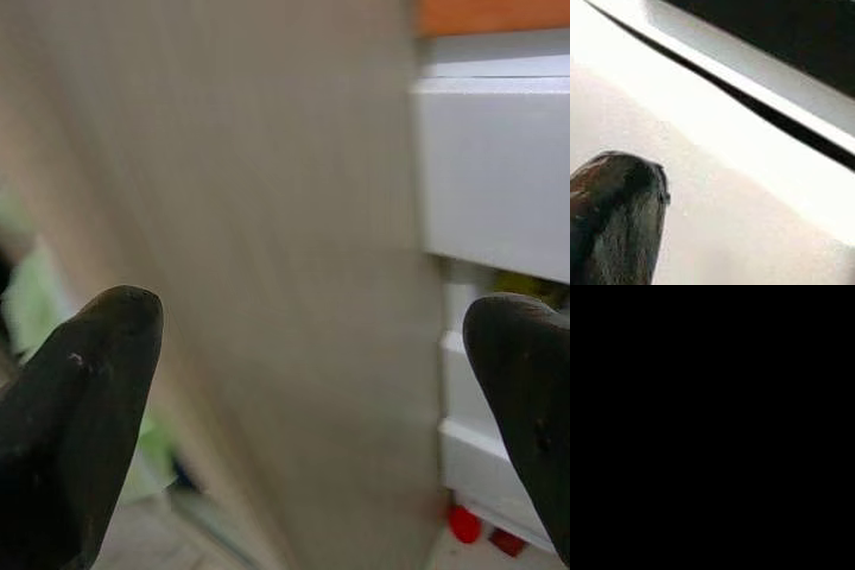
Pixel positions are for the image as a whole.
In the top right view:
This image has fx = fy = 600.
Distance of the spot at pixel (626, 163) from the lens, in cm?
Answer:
9.7 centimetres
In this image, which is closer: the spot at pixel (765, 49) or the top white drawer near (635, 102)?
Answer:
the spot at pixel (765, 49)
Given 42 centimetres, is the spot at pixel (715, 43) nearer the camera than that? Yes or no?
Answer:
yes
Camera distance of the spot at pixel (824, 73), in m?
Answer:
0.167 metres
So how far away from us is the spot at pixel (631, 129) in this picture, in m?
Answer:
0.232 metres
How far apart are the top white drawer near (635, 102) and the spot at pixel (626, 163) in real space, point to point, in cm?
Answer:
12.9 centimetres
